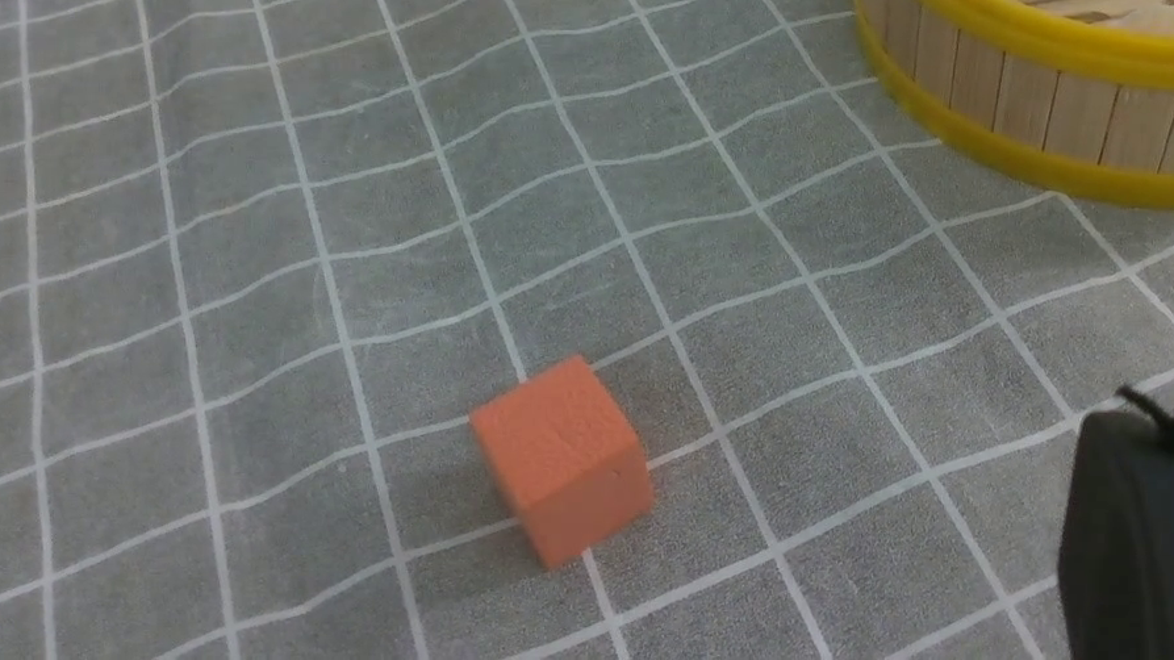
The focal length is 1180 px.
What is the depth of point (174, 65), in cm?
49.4
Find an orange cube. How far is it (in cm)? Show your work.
Pixel: (556, 434)
Opposite edges: (521, 384), (610, 534)
Size in the image = √((610 − 521)² + (534 − 384)²) = 174 px
Physical size ≈ 4.8 cm
Distance from the camera = focal length × physical size / size in the image = 1180 × 4.8 / 174 = 32.6 cm
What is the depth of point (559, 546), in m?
0.321
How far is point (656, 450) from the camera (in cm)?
35.1
